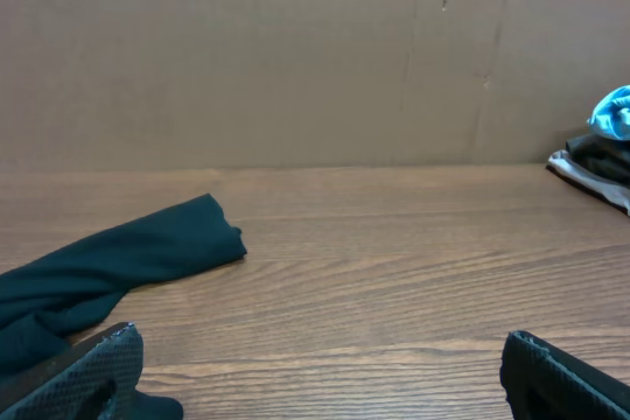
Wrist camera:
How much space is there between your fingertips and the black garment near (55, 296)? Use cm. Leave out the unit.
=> 30.6
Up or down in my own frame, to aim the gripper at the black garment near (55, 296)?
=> down
